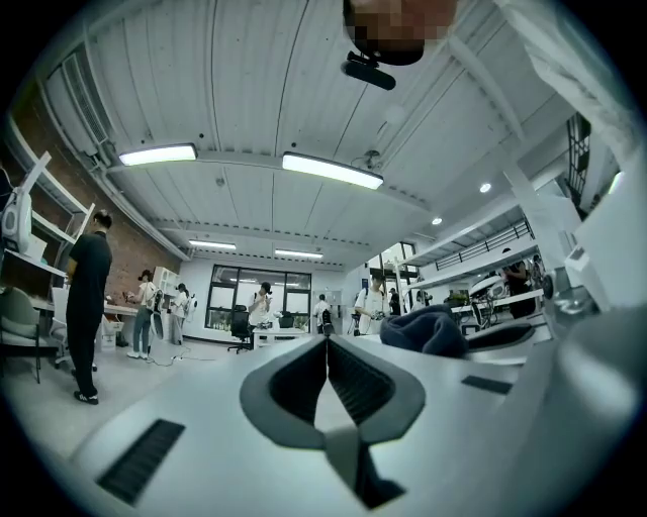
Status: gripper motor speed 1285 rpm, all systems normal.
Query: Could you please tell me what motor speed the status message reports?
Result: 1285 rpm
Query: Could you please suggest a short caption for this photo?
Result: Fisheye view of a busy indoor workspace
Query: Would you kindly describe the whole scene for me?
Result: This is a wide, fisheye view of a bright indoor workspace with a white ribbed ceiling and a brick wall on the left. Several people are standing around the room near desks and equipment, with windows at the back. A pale surface with dark gripper parts fills the foreground, and a dark blue soft-looking item lies to the right of them.
Query: Tell me the distance from the viewpoint to the point at x=426, y=328. Use m. Reply in plain English.
Result: The camera is 0.12 metres from the point at x=426, y=328.
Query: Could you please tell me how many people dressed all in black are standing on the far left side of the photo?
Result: There is one person dressed all in black standing on the far left.
Query: please estimate depth for the surface at x=219, y=235
Use m. Reply in plain English.
Result: 3.53 metres or so.
Query: What's the depth of the surface at x=354, y=241 in this frame? Use m. Reply in plain English.
Result: Roughly 3.73 metres.
